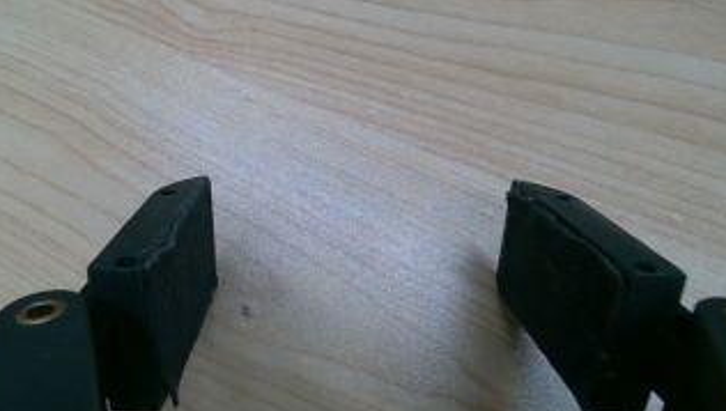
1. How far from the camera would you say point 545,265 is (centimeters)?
8.2 cm
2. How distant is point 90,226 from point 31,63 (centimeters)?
5.6 cm
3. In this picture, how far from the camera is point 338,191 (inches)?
4.6 in
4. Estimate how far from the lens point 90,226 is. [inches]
4.2 in
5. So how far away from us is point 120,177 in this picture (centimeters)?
11.3 cm
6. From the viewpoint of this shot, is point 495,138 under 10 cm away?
no
